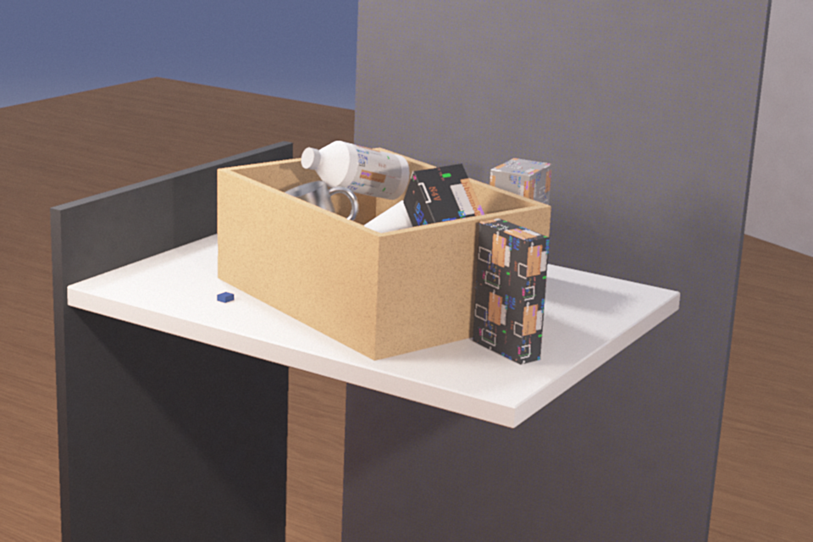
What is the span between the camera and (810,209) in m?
5.35

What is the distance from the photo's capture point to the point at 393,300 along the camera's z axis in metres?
1.89

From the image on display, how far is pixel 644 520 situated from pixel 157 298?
1.04 m

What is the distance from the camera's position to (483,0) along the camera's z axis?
2.55 m

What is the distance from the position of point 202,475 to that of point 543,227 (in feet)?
2.77

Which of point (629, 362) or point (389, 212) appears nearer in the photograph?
point (389, 212)

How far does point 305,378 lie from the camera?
4.03m

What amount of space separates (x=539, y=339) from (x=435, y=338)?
0.14m

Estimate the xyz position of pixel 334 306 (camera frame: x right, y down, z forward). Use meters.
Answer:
(-0.098, 0.049, 1.956)

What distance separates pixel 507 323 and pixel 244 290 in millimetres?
437

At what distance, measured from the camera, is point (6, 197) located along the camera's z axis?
18.604 ft

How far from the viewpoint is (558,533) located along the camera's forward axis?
274.1cm

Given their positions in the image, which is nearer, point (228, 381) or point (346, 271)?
point (346, 271)

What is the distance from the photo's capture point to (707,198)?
2423 millimetres

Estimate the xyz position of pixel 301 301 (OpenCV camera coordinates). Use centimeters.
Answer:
(-14.7, 4.3, 202.0)

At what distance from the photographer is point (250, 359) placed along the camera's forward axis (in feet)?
8.45

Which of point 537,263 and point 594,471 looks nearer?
point 537,263

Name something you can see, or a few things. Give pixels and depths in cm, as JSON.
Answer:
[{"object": "box", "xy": [511, 290], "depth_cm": 189.9}]
